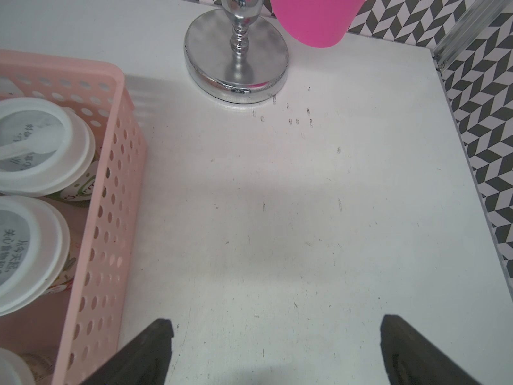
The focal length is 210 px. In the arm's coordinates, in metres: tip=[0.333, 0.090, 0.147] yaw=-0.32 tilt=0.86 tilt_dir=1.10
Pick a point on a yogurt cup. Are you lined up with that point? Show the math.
Yogurt cup: pixel (6, 243)
Going straight down, the gripper lands at: (244, 307)
Error right in the picture ≈ -0.167 m
Error up in the picture ≈ 0.040 m
Picture right, in the arm's axes = (cos(yaw), sin(yaw)) = (cos(-0.32), sin(-0.32)) = (0.949, -0.315)
Picture up, in the arm's axes = (-sin(yaw), cos(yaw)) = (0.315, 0.949)
Move = error right × picture right + error up × picture up = -0.167 × (0.949, -0.315) + 0.040 × (0.315, 0.949) = (-0.146, 0.091) m
Target = tip + move = (0.333, 0.090) + (-0.146, 0.091) = (0.187, 0.181) m
Length of the move = √((-0.146)² + 0.091²) = 0.172 m
Lined up (within 0.02 m)? 0.172 ≥ 0.02, so no
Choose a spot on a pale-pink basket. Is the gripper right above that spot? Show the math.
Pale-pink basket: pixel (83, 84)
Going straight down, the gripper lands at: (244, 307)
Error right in the picture ≈ -0.152 m
Error up in the picture ≈ 0.167 m
Picture right, in the arm's axes = (cos(yaw), sin(yaw)) = (cos(-0.32), sin(-0.32)) = (0.949, -0.315)
Picture up, in the arm's axes = (-sin(yaw), cos(yaw)) = (0.315, 0.949)
Move = error right × picture right + error up × picture up = -0.152 × (0.949, -0.315) + 0.167 × (0.315, 0.949) = (-0.092, 0.206) m
Target = tip + move = (0.333, 0.090) + (-0.092, 0.206) = (0.241, 0.296) m
Length of the move = √((-0.092)² + 0.206²) = 0.226 m
Lined up (within 0.02 m)? 0.226 ≥ 0.02, so no
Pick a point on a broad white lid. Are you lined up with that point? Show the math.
Broad white lid: pixel (38, 174)
Going straight down, the gripper lands at: (244, 307)
Error right in the picture ≈ -0.155 m
Error up in the picture ≈ 0.083 m
Picture right, in the arm's axes = (cos(yaw), sin(yaw)) = (cos(-0.32), sin(-0.32)) = (0.949, -0.315)
Picture up, in the arm's axes = (-sin(yaw), cos(yaw)) = (0.315, 0.949)
Move = error right × picture right + error up × picture up = -0.155 × (0.949, -0.315) + 0.083 × (0.315, 0.949) = (-0.121, 0.128) m
Target = tip + move = (0.333, 0.090) + (-0.121, 0.128) = (0.212, 0.218) m
Length of the move = √((-0.121)² + 0.128²) = 0.176 m
Lined up (within 0.02 m)? 0.176 ≥ 0.02, so no
